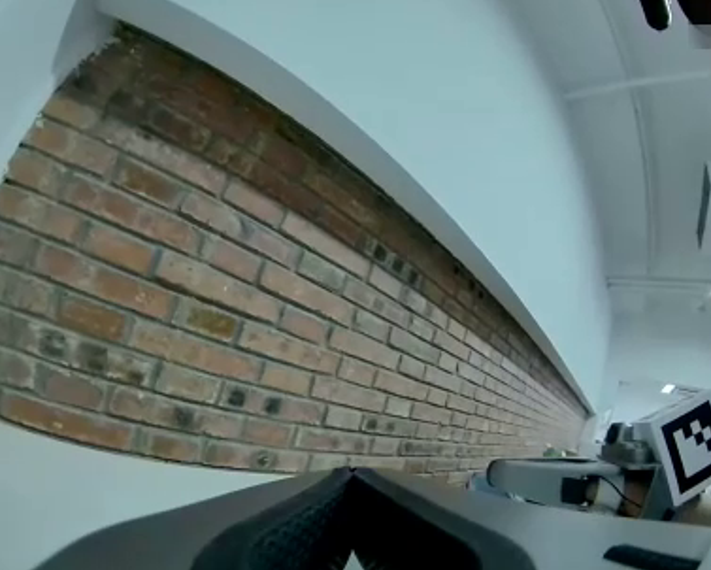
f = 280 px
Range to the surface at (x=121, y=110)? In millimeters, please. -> 378
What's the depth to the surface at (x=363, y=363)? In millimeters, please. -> 681
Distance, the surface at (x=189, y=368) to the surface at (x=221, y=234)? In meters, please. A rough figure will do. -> 0.24
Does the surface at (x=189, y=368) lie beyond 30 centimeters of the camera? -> yes
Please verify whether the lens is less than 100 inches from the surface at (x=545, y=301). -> yes
